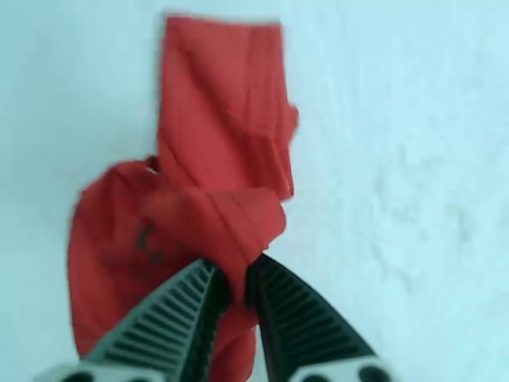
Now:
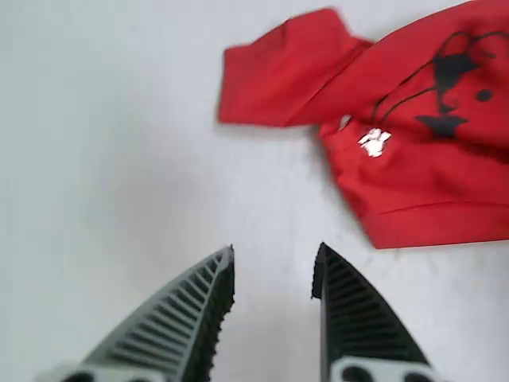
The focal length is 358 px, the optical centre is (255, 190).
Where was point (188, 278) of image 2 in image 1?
on the gripper
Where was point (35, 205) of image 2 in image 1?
[46, 347]
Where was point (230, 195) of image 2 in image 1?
hidden
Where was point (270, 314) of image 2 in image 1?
out of view
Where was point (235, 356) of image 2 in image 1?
out of view
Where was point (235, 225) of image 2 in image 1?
hidden
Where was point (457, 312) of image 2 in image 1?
out of view
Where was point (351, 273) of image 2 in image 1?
on the gripper
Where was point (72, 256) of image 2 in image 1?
out of view
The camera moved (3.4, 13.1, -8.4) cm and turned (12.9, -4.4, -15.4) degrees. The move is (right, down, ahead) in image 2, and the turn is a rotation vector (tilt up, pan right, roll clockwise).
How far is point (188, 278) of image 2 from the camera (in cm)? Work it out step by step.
Match in image 1: it moves with the camera, so can't triangulate
Estimated depth: about 11.0 cm
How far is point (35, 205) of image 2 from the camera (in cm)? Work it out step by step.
Match in image 1: (46, 347)
Lens distortion: small
Corrected for the turn = (46, 347) rotated by (-12.9, 4.4, 15.4) degrees = (13, 378)
Shift in y = 378 - 205 = 173 px
Pixels from centre = 378 - 190 = 188 px
Depth = (focal length * move down - pixels from centre * move ahead) / shift = (358 * 13.1 - 188 * (-8.4)) / 173 = (4689.8 - (-1579.2)) / 173 = 6269 / 173 = 36.2 cm
